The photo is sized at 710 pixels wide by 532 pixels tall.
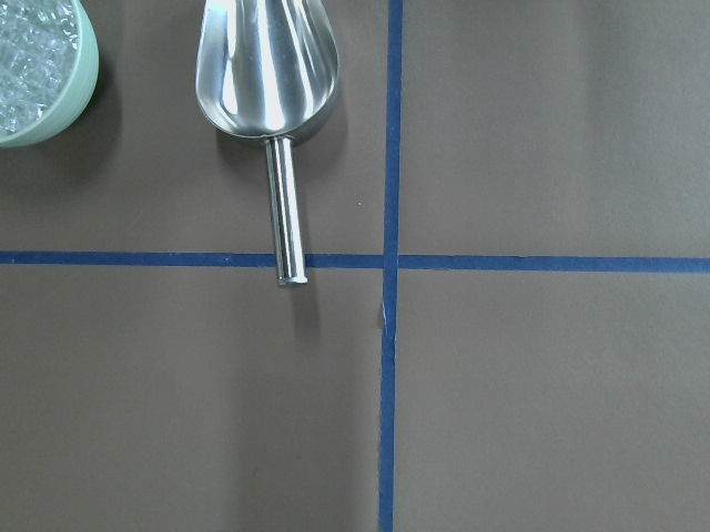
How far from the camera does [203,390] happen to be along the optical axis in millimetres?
369

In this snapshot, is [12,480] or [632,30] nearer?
[632,30]

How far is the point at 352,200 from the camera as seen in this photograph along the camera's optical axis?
0.366 metres

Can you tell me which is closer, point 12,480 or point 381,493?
point 381,493

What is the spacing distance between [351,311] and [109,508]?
0.228m

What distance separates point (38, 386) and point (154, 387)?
0.091m

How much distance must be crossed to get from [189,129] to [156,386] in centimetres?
19.1

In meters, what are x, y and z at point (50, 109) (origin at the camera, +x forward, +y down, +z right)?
(0.331, -0.101, -0.198)

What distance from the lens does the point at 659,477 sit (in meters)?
0.336

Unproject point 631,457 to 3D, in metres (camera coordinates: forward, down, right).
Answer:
(0.339, 0.128, 0.182)

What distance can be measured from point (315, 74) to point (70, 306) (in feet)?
0.813

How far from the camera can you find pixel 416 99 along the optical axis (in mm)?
365

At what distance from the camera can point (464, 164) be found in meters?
0.359

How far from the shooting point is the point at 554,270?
13.76 inches

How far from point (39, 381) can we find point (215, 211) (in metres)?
0.185

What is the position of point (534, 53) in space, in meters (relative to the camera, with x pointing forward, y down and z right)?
(0.358, -0.147, 0.124)

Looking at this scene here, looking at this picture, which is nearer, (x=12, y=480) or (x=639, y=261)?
(x=639, y=261)

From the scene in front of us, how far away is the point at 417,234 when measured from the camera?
360 mm

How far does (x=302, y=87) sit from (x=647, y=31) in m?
0.240

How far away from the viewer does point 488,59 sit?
36.1cm

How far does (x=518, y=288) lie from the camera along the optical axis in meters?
0.351
